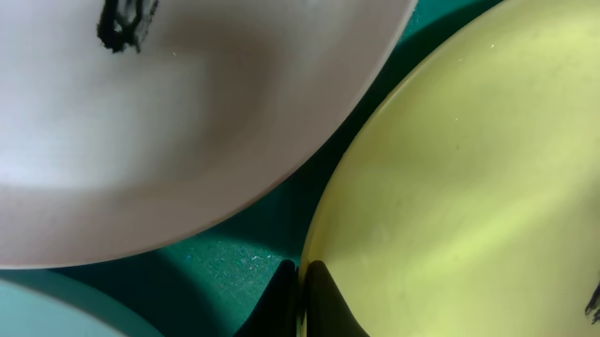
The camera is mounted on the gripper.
**Determine whether the plate at <453, 239> is positioned to the right of the gripper in the frame.**
Yes.

**How far must the jaws travel forward to reach the level of the plate at <453, 239>?**
Roughly 0.015 m.

